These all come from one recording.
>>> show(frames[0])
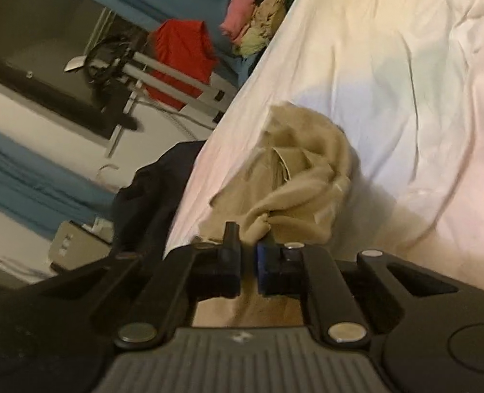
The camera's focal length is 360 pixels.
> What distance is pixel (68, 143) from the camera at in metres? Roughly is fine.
around 1.9 m
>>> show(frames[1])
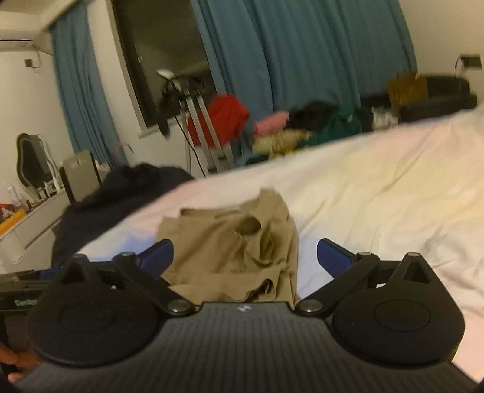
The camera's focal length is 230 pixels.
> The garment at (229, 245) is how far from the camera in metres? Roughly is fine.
around 0.3 m
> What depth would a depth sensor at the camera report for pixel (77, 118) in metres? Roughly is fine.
around 1.5 m
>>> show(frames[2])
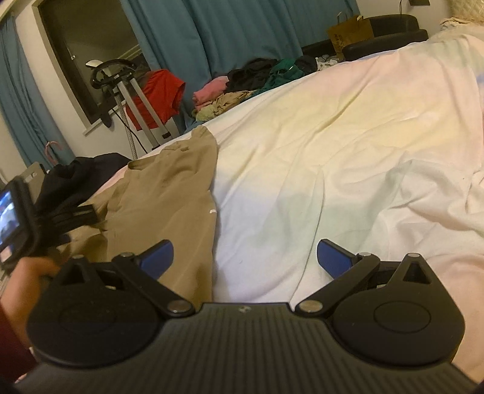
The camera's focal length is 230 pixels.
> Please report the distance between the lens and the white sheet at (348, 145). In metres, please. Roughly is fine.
around 0.3 m
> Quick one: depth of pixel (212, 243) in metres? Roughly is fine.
around 0.2 m
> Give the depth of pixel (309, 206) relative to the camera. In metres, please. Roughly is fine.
around 0.2 m
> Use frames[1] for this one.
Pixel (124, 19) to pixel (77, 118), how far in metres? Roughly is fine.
around 1.0 m
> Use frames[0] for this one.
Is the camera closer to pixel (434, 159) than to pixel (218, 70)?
yes
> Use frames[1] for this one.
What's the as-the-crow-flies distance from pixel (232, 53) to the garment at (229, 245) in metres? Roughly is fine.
around 1.4 m
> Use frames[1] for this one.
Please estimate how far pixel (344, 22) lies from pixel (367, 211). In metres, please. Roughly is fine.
around 1.6 m
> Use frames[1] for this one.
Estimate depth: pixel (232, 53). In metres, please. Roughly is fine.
around 1.3 m
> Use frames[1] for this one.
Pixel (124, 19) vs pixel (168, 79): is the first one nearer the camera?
no
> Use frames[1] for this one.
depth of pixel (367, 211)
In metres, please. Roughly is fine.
around 0.3 m
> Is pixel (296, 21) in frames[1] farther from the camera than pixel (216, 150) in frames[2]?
yes
